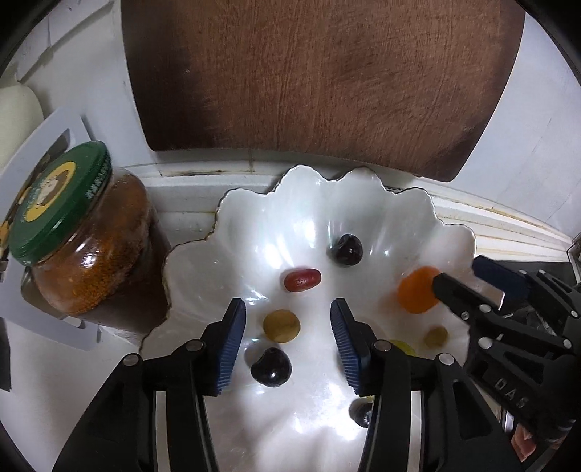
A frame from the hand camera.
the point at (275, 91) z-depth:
11.4 cm
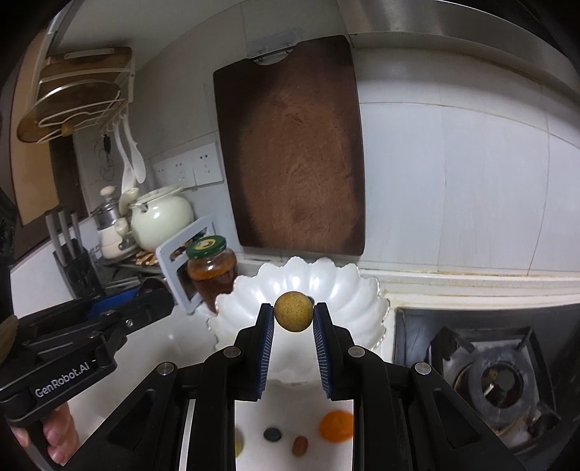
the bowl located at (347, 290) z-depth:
41.1 cm
